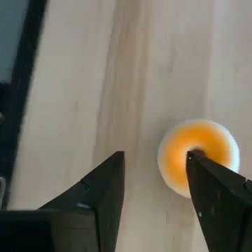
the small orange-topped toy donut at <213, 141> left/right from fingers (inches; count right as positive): 1.2
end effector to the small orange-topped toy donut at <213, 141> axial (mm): 19
